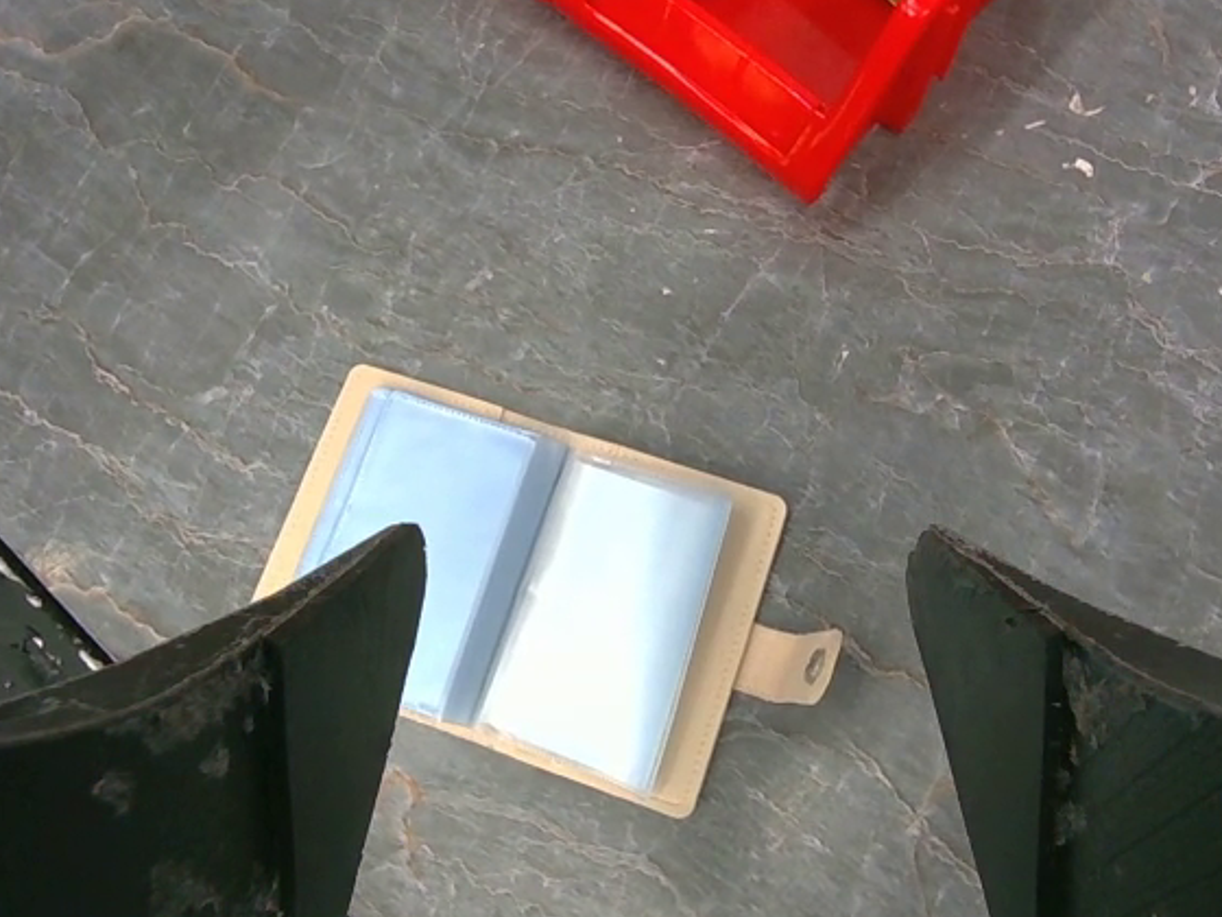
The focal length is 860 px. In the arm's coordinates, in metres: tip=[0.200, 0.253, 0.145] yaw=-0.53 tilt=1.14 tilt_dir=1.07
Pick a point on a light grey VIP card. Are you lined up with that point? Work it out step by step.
Light grey VIP card: at (614, 594)
Going straight down, the gripper lands at: (687, 600)
Gap right in the picture: about -0.022 m
Gap up in the picture: about 0.002 m
Picture right, in the arm's axes = (cos(yaw), sin(yaw)) = (cos(-0.53), sin(-0.53)) = (0.863, -0.506)
Picture up, in the arm's axes = (-sin(yaw), cos(yaw)) = (0.506, 0.863)
Move = gap right * picture right + gap up * picture up = -0.022 * (0.863, -0.506) + 0.002 * (0.506, 0.863) = (-0.018, 0.013) m
New position = tip + move = (0.200, 0.253) + (-0.018, 0.013) = (0.182, 0.266) m
Distance to move = sqrt((-0.018)^2 + 0.013^2) = 0.022 m
Lined up (within 0.02 m)? 0.022 >= 0.02, so no
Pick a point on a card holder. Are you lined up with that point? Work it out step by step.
Card holder: at (745, 656)
Going straight down, the gripper lands at: (687, 600)
Gap right in the picture: about 0.018 m
Gap up in the picture: about -0.016 m
Picture right, in the arm's axes = (cos(yaw), sin(yaw)) = (cos(-0.53), sin(-0.53)) = (0.863, -0.506)
Picture up, in the arm's axes = (-sin(yaw), cos(yaw)) = (0.506, 0.863)
Move = gap right * picture right + gap up * picture up = 0.018 * (0.863, -0.506) + (-0.016) * (0.506, 0.863) = (0.007, -0.023) m
New position = tip + move = (0.200, 0.253) + (0.007, -0.023) = (0.207, 0.230) m
Distance to move = sqrt(0.007^2 + (-0.023)^2) = 0.024 m
Lined up (within 0.02 m)? 0.024 >= 0.02, so no
